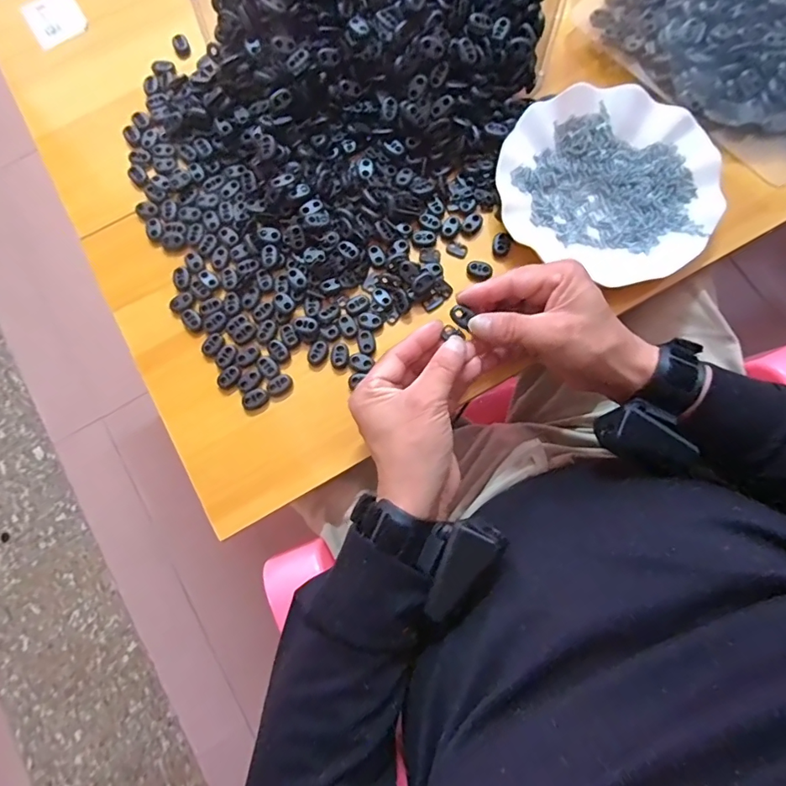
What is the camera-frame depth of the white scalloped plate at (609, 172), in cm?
42.3
